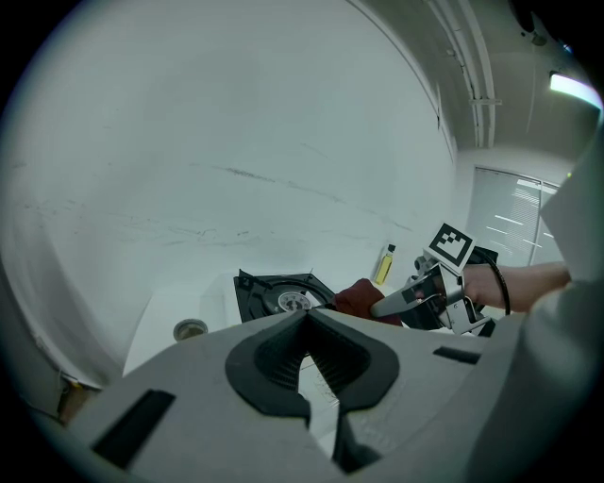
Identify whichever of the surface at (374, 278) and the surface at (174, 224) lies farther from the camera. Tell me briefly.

The surface at (374, 278), by depth.

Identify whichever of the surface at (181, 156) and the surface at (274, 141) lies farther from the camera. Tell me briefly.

The surface at (274, 141), by depth.

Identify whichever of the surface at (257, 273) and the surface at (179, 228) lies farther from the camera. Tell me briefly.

The surface at (257, 273), by depth.

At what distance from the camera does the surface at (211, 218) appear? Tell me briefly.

About 10.7 in from the camera.

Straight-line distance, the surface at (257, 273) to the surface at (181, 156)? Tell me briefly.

It comes to 12.5 in.

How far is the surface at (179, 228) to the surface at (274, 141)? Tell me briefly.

That's roughly 11.1 in.

